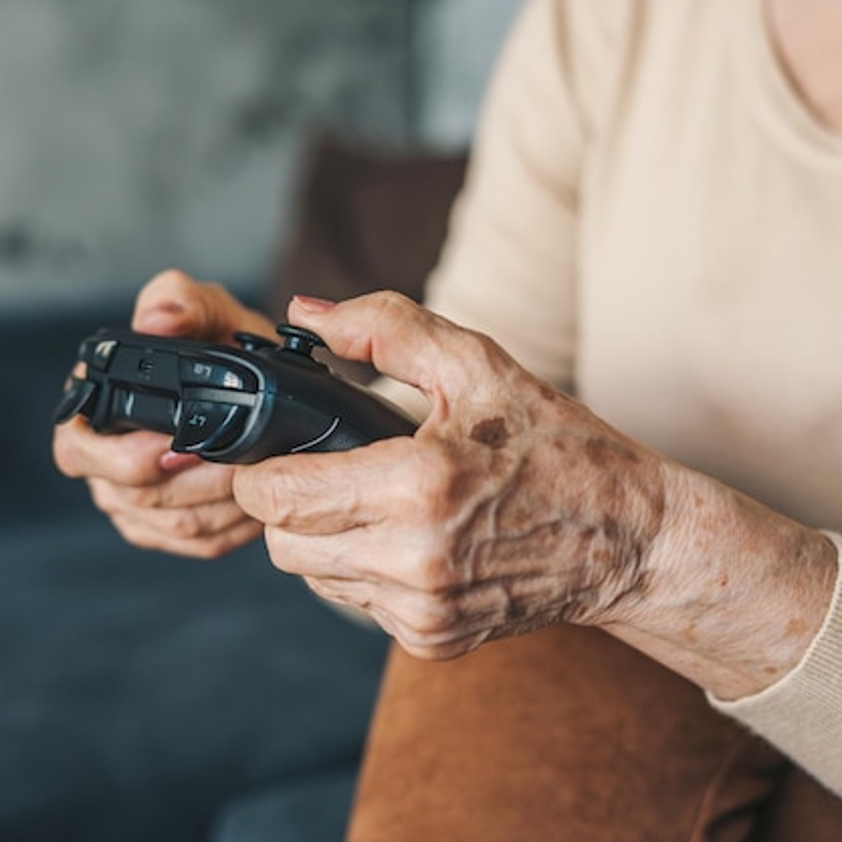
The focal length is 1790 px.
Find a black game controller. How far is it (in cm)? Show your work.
Pixel: (229, 394)
Endpoints: (75, 378), (414, 423)
Span in the image = sqrt((414 - 75)^2 + (423 - 378)^2) = 342 px
Real span ≈ 11.5 cm
Depth = focal length * real span / span in the image = 1790 * 11.5 / 342 = 60.2 cm
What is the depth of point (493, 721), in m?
0.700
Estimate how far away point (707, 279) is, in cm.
76.4
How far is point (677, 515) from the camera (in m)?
0.593
